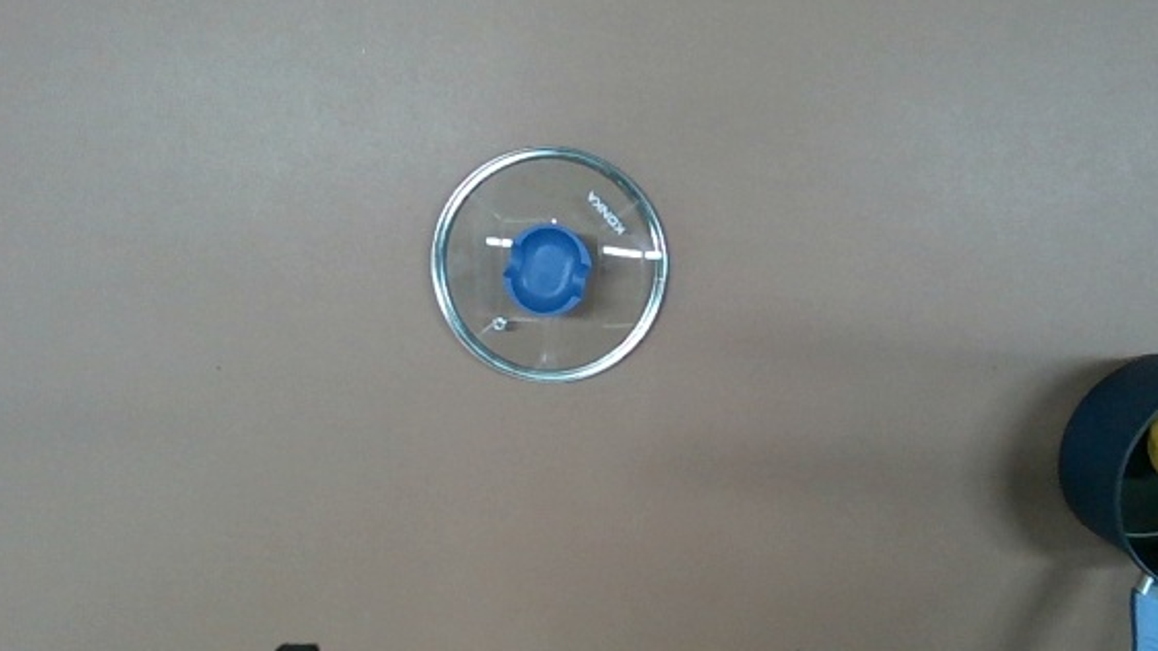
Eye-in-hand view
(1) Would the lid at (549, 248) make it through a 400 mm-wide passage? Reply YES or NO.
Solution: YES
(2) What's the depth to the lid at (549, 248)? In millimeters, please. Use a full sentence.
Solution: The camera is separated from the lid at (549, 248) by 523 mm.
